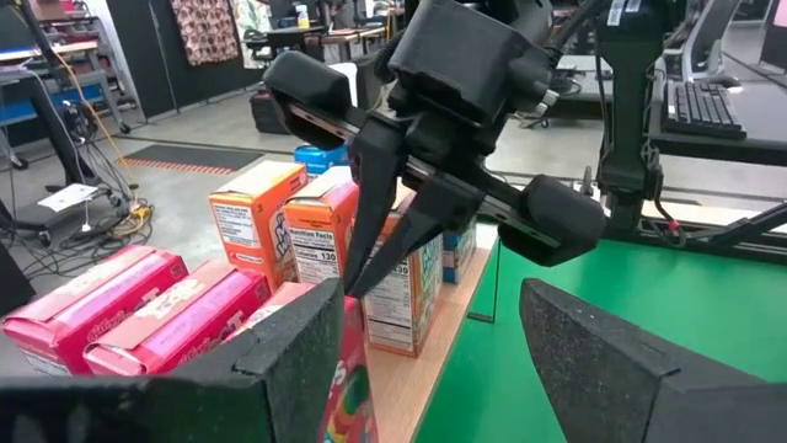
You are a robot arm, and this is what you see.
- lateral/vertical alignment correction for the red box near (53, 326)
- 0.167 m left; 0.050 m down
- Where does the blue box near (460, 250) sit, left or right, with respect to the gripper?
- Right
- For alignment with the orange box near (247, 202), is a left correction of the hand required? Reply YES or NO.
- YES
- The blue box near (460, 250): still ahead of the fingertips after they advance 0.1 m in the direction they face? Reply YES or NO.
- YES
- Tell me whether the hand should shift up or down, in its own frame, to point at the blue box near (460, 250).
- Down
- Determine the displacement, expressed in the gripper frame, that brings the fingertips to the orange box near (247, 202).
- 0.119 m left; 0.027 m down; 0.180 m forward
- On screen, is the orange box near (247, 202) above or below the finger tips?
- Above
